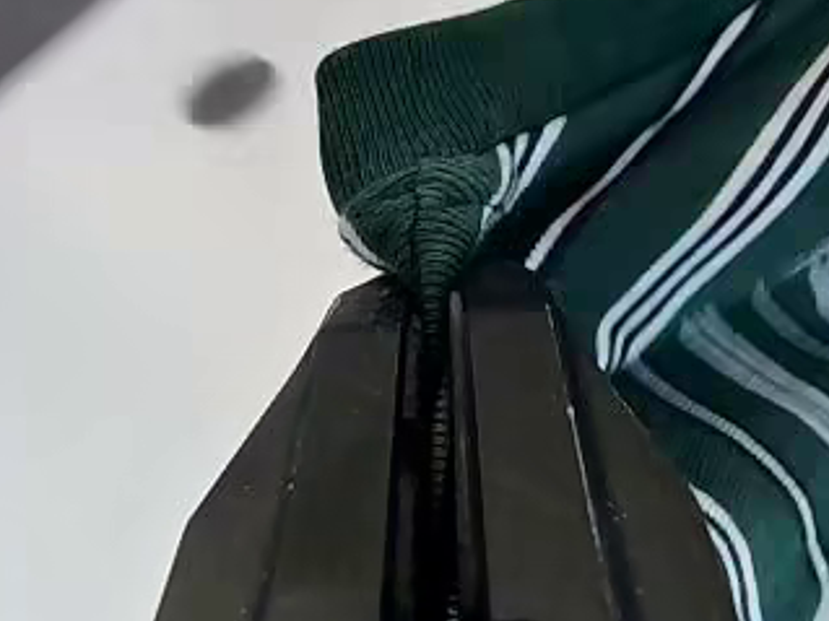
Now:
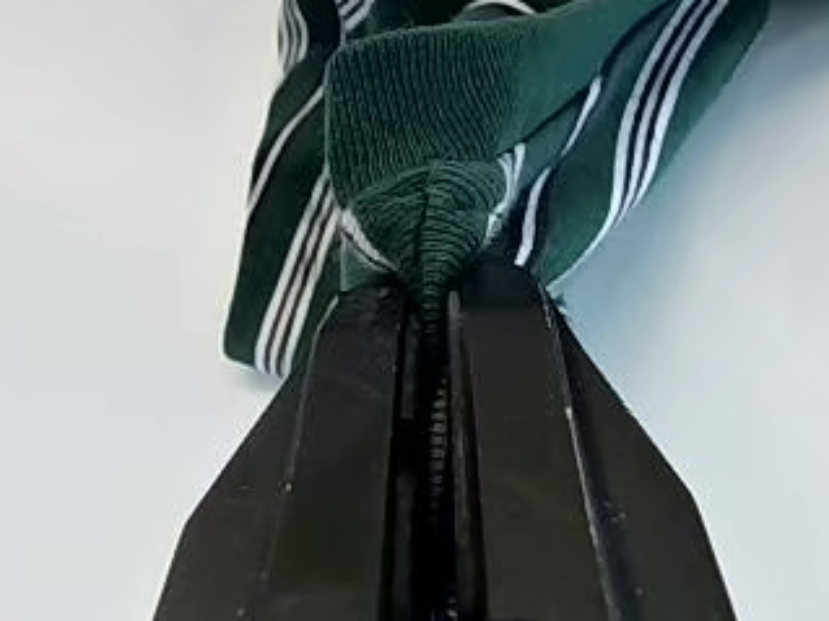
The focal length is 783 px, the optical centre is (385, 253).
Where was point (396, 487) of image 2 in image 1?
on the gripper
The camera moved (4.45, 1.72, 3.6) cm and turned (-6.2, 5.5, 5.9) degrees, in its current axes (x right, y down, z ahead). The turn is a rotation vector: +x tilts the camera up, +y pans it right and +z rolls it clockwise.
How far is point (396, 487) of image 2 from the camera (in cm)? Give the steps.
In image 1: it moves with the camera, so can't triangulate
Depth by eye ~ 6.2 cm
